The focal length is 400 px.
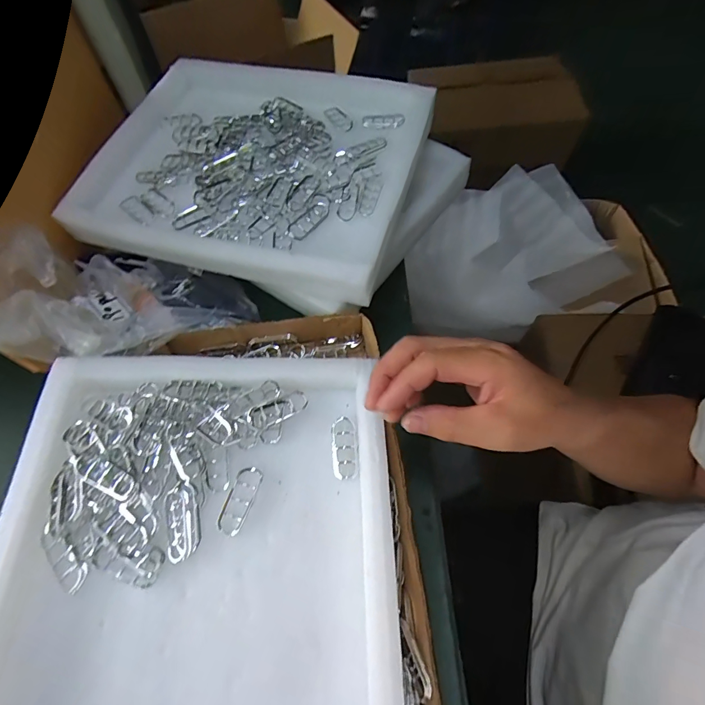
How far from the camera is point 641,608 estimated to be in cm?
30.2

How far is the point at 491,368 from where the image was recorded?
0.260 meters

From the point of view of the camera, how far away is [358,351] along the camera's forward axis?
430 mm

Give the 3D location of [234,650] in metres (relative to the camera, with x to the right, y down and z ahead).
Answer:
(-0.083, 0.209, 0.284)

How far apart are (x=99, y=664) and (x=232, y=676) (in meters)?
0.091

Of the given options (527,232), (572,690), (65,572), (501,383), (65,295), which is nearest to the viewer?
(501,383)

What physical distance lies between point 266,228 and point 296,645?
1.199 ft

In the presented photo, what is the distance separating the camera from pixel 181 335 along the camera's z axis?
41.0 cm

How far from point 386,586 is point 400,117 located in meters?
0.482

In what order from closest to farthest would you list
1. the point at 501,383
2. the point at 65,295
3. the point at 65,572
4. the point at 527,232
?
the point at 501,383 < the point at 65,572 < the point at 65,295 < the point at 527,232

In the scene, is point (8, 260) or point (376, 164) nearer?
point (8, 260)

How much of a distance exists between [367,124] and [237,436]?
386 millimetres

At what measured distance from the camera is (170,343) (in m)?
0.412

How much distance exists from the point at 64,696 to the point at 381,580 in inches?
8.69

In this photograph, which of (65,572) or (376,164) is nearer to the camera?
(65,572)

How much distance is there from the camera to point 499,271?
0.902m

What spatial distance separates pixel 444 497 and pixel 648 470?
0.237 meters

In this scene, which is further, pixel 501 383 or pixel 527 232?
pixel 527 232

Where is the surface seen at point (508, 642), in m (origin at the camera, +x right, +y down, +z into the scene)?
(0.192, 0.356, 0.496)

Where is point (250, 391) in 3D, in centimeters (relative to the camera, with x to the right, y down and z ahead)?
(-8.9, 3.4, 35.3)

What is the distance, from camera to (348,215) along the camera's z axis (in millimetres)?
422

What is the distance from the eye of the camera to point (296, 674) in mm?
276

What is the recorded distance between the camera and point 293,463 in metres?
0.340
